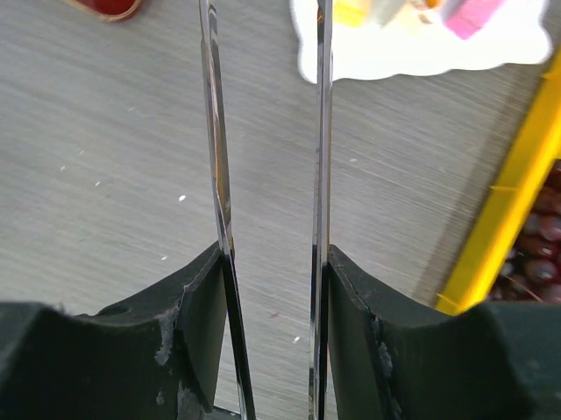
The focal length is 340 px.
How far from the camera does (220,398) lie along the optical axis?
1.158 ft

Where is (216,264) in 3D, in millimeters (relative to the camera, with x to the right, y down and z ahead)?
(-22, 19, 118)

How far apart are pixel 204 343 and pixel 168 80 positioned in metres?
0.288

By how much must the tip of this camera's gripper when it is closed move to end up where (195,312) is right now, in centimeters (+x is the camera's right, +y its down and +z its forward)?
(-1.9, 0.8, -6.2)

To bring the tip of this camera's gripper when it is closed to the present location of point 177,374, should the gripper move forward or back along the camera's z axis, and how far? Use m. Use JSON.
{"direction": "back", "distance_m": 0.076}

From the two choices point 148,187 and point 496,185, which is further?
point 496,185

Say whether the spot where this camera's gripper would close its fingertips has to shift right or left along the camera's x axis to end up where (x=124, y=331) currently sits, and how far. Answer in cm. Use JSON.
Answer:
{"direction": "left", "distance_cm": 2.0}

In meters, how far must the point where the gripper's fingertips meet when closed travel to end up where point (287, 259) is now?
0.201

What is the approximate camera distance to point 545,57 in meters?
0.352

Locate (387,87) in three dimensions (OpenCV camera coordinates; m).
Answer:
(0.105, -0.122, 0.341)

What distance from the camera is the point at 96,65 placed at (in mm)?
315

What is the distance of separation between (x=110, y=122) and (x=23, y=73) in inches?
3.42

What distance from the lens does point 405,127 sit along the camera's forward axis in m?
0.346

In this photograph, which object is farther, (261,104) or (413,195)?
(413,195)

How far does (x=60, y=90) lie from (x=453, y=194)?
398mm

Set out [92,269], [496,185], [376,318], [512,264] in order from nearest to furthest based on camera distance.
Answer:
[376,318] < [512,264] < [92,269] < [496,185]

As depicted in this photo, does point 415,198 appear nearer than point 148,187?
No

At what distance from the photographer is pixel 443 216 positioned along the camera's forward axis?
358 mm

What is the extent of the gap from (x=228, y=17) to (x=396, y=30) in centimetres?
15.9

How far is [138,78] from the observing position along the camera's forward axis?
0.319 m

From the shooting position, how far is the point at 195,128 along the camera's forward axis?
32.8 centimetres

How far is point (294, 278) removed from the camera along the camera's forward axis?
0.349 metres

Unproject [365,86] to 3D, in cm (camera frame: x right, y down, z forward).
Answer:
(8.3, -12.3, 33.9)

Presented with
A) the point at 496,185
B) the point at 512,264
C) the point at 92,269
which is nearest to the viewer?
the point at 512,264

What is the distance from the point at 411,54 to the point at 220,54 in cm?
18.1

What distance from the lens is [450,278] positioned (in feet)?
1.195

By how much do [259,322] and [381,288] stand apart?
27.9 cm
